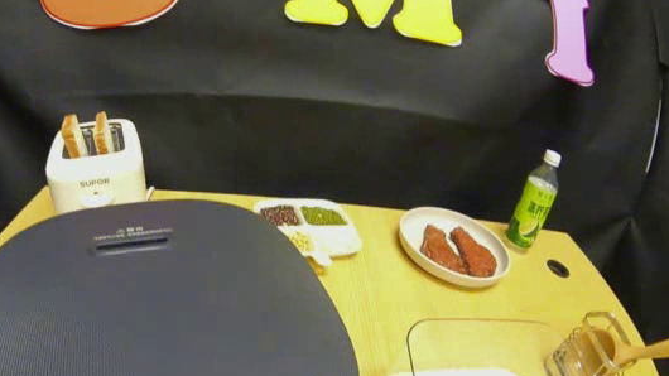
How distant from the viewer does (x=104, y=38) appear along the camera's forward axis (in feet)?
1.874

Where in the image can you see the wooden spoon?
(645, 351)

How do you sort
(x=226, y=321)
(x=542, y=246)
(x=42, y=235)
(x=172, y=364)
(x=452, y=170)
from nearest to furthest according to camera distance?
1. (x=172, y=364)
2. (x=226, y=321)
3. (x=42, y=235)
4. (x=542, y=246)
5. (x=452, y=170)

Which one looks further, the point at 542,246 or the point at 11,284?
the point at 542,246

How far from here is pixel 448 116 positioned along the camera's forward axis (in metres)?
0.778

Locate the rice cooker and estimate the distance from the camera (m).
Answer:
(145, 338), 0.152 m

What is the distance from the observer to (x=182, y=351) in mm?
152

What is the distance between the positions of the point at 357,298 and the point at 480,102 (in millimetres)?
535

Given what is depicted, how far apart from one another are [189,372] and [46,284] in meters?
0.098

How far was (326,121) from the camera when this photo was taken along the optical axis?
74.0 cm

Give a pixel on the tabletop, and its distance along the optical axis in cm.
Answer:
(501, 293), 55.5 cm

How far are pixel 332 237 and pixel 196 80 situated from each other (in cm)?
38.2

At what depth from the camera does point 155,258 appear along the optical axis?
0.200m

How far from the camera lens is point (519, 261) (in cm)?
65.6

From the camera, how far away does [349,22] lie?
2.223 ft

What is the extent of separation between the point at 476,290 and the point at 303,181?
1.304ft

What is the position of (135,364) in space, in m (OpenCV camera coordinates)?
(-0.081, 0.084, 0.139)

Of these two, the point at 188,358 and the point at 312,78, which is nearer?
the point at 188,358

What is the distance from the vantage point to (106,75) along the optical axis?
59.9 cm

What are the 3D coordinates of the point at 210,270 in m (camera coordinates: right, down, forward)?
(-0.066, 0.050, 0.202)
